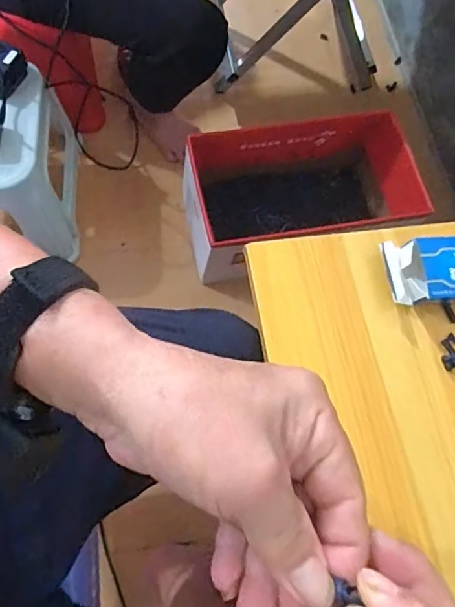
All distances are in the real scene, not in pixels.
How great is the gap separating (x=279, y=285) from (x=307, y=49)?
1003mm

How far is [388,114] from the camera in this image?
0.895 m

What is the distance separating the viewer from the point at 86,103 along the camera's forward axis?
38.79 inches

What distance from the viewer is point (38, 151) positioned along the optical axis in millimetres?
750

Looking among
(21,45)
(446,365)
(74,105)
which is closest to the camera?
(446,365)

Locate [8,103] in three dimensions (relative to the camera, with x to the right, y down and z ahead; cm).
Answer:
(-36.0, -32.9, 76.6)

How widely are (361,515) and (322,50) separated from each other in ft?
4.157

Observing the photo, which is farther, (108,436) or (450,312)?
(450,312)

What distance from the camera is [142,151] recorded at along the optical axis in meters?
1.040

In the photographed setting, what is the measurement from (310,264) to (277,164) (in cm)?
53.3

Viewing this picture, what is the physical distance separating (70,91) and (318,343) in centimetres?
72.4

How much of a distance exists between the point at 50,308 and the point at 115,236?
841 mm

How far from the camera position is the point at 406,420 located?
460mm

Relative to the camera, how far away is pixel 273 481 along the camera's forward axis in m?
0.200

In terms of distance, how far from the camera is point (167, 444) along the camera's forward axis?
0.199 meters

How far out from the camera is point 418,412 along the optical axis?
461 mm

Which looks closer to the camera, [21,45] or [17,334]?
[17,334]

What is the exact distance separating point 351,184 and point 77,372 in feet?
2.893

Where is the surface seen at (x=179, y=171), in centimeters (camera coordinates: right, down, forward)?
(-10.3, -28.1, 104.0)

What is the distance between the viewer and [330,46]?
4.043ft

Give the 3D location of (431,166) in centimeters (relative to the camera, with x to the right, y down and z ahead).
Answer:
(45.1, -31.3, 115.1)

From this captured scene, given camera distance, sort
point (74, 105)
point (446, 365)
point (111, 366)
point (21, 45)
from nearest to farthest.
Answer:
point (111, 366) → point (446, 365) → point (21, 45) → point (74, 105)
